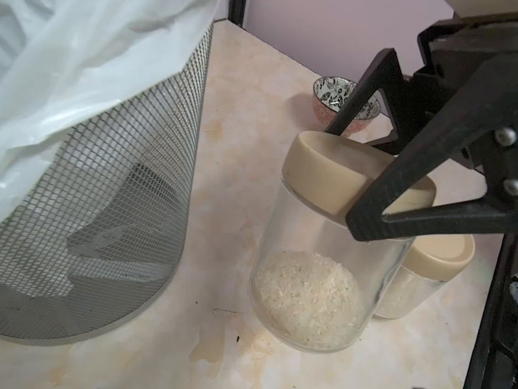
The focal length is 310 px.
> If the camera's far clipping plane were pulled steadily inward, which of the lid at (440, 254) or the rice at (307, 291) would get clipped first?
[1] the rice
[2] the lid
[2]
> If the lid is tapped gently on its left side as the camera sees it, so it shifts a bit, are the rice and the lid closer together or further apart afterwards?
[1] further apart
[2] closer together
[1]
> Right or left: which direction should I push the lid to close its gap with the photo's centre line?
[1] left
[2] right
[1]
> Does the lid fall short of being as close to the camera as the rice?
[1] no
[2] yes
[2]
